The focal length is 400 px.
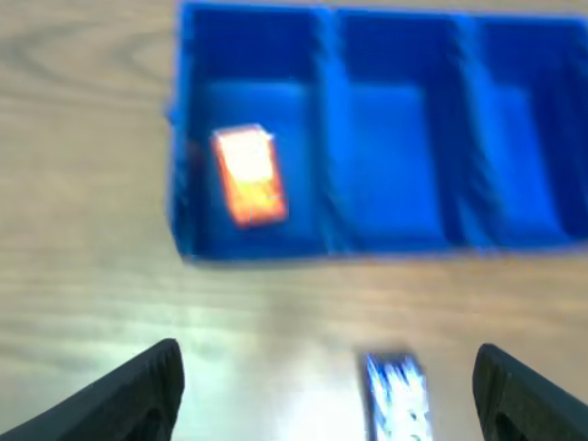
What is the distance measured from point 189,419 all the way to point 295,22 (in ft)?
0.902

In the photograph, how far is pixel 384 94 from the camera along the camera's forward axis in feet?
1.123

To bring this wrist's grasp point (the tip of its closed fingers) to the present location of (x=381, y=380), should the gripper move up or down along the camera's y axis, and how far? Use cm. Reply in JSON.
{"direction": "down", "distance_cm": 6.8}

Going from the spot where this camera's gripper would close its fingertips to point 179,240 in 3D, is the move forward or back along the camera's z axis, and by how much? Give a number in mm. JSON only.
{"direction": "forward", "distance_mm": 145}

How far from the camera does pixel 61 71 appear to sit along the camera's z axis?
0.335 metres

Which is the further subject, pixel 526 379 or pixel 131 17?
pixel 131 17

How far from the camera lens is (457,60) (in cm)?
27.3

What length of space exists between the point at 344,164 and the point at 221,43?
0.137 m

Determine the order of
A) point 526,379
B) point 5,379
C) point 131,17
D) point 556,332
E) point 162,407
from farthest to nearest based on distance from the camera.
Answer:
point 131,17 > point 556,332 > point 5,379 > point 162,407 > point 526,379

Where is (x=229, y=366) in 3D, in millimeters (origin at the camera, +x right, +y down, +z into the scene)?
(-44, 100, 274)

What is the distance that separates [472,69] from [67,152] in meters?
0.303

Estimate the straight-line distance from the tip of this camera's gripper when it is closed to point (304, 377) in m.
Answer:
0.193

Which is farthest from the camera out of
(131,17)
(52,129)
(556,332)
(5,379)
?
(131,17)

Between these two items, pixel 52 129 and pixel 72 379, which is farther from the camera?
pixel 52 129

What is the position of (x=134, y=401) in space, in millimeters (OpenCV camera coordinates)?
(-32, 37, 82)

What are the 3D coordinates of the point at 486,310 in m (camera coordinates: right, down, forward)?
(0.149, 0.069, 0.295)

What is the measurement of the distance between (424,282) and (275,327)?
0.387 ft

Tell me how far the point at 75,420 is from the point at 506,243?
0.290 meters

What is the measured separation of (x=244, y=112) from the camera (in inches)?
12.94

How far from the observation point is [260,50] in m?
0.296

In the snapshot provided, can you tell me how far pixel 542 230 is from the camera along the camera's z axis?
307mm

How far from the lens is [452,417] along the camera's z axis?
0.890 feet

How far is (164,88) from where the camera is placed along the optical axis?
33.6 centimetres

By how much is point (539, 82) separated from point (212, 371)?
0.347 metres

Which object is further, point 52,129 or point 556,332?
point 52,129

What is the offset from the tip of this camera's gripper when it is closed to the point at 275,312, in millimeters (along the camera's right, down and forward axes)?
(-20, 30, 191)

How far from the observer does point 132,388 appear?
8.1 centimetres
